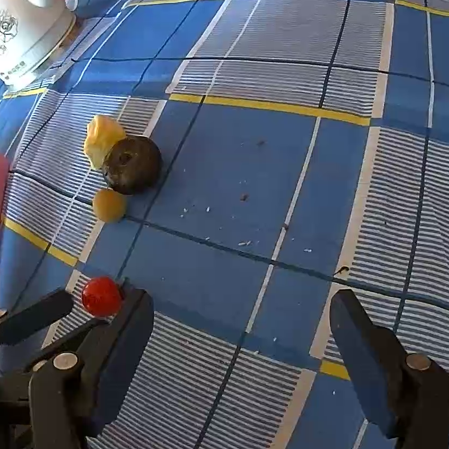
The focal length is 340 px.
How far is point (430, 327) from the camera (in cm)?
14.7
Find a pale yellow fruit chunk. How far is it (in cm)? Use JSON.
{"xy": [104, 132], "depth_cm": 24.1}
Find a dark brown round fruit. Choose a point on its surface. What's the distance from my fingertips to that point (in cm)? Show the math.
Where the fingertips would meet: pixel (244, 296), depth ~ 12.9 cm
Dark brown round fruit: pixel (131, 166), depth ~ 22.3 cm
Ahead = object depth - fingertip depth = 22.3 - 12.9 = 9.4 cm
Right of the fingertips ~ -7.7 cm
Down from the fingertips ~ -6.2 cm
Total distance = sqrt(ahead**2 + right**2 + down**2) = sqrt(9.4**2 + (-7.7)**2 + (-6.2)**2) = 13.6 cm
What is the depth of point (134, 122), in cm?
27.3
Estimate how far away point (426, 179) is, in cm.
18.3
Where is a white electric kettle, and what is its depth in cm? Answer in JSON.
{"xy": [16, 21], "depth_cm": 31.0}
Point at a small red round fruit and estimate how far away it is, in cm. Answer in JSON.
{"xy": [101, 296], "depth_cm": 18.7}
